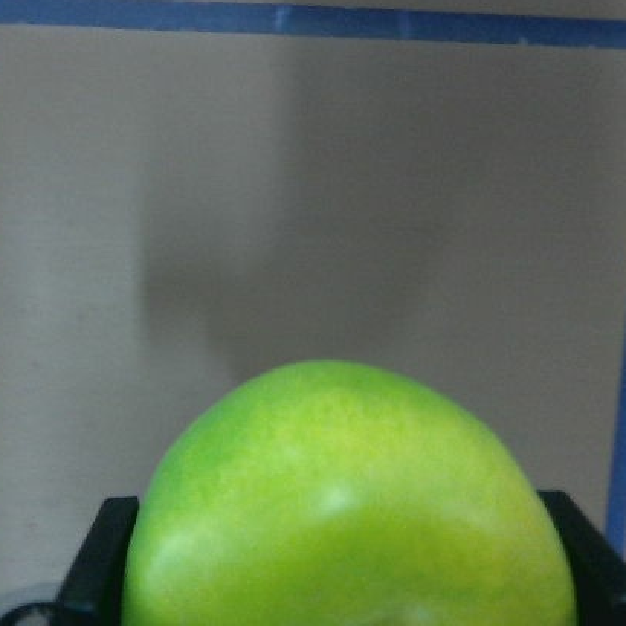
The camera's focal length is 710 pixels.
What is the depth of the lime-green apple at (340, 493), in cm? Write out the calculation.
Actual size ≈ 7.6 cm
Edge pixels: (145, 493), (535, 493)
Size in pixels = 535 - 145 = 390 px
Distance = focal length · actual size / size in pixels = 710 · 7.6 / 390 = 13.8 cm
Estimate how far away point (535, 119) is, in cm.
24.9
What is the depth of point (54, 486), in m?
0.245
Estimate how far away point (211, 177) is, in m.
0.239
